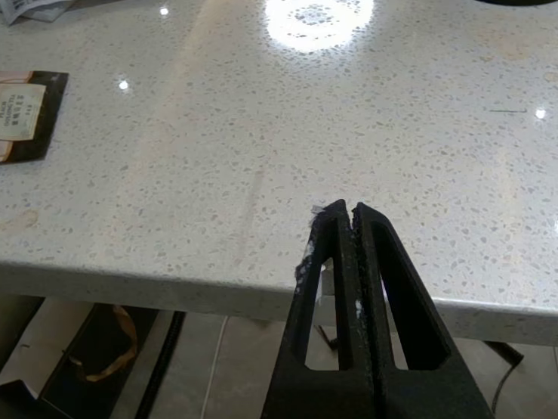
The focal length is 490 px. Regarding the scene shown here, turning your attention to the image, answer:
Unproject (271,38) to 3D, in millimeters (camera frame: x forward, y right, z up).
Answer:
(397, -5, 135)

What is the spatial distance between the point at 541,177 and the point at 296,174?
5.83 inches

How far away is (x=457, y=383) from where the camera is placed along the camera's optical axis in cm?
7.8

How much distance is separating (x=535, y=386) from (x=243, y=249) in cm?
105.0

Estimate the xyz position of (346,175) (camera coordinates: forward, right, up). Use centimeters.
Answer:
(29.6, 4.2, 2.0)

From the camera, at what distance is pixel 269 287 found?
25.0 cm

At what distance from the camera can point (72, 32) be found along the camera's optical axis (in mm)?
419

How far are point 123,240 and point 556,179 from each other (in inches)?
10.12

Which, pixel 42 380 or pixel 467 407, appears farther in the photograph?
pixel 42 380

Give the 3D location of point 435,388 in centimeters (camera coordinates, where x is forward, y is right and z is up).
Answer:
(7.8, 2.6, -3.0)

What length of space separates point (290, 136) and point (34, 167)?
165 mm

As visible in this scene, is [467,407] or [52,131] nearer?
[467,407]

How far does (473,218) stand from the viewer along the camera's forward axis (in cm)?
27.0

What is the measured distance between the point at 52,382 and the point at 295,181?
785mm

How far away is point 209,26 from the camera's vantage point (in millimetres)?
413

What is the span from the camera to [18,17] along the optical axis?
440mm

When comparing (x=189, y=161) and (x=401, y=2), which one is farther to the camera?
(x=401, y=2)

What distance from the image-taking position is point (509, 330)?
247mm

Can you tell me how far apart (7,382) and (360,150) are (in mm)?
850

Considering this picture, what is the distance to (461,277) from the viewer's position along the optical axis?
0.25 metres

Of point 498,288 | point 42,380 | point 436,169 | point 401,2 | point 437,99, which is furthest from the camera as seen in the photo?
point 42,380

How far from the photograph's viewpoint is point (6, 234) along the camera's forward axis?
29.0 cm

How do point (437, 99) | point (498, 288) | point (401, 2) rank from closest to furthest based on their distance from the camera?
point (498, 288), point (437, 99), point (401, 2)
